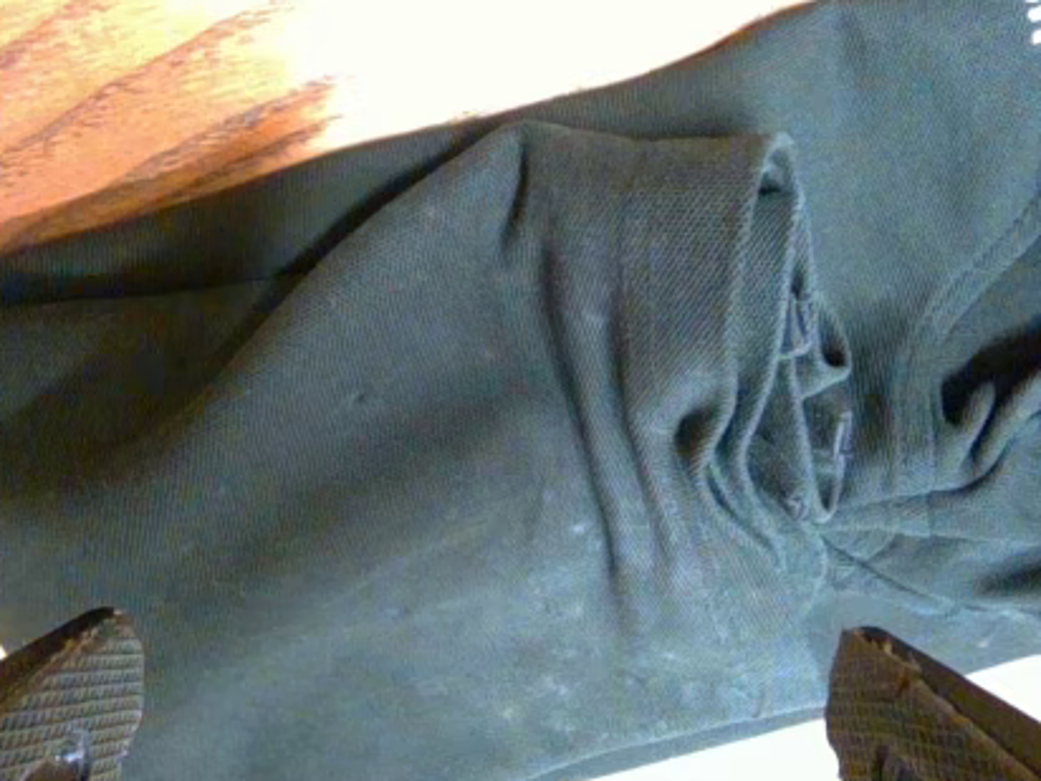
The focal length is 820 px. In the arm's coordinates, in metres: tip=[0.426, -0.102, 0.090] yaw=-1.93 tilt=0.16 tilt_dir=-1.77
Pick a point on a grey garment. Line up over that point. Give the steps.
Grey garment: pixel (607, 390)
Spot straight below the gripper: (422, 362)
Gap right in the image ≈ 0.036 m
Gap up in the image ≈ -0.002 m
Image right, in the arm's axes = (cos(yaw), sin(yaw)) = (cos(-1.93), sin(-1.93)) = (-0.352, -0.936)
Image up, in the arm's axes = (-sin(yaw), cos(yaw)) = (0.936, -0.352)
Move = gap right × image right + gap up × image up = 0.036 × (-0.352, -0.936) + (-0.002) × (0.936, -0.352) = (-0.015, -0.033) m
New position = tip + move = (0.426, -0.102) + (-0.015, -0.033) = (0.411, -0.135) m
Distance to move = √((-0.015)² + (-0.033)²) = 0.036 m
Lined up before the move (within 0.02 m)? 0.036 ≥ 0.02, so no
